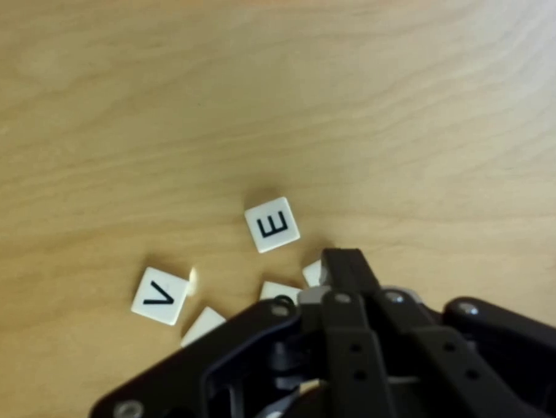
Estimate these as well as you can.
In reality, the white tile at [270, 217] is 19 mm wide.
